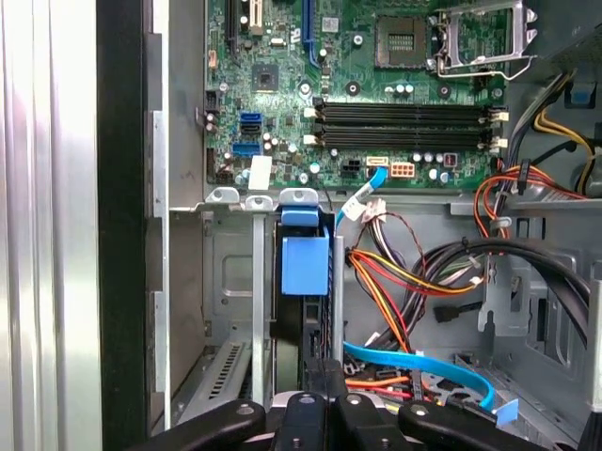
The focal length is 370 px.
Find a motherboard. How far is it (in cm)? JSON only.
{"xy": [326, 86], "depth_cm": 30.5}
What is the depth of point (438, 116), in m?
0.30
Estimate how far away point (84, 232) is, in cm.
15.2
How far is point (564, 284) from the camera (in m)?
0.22
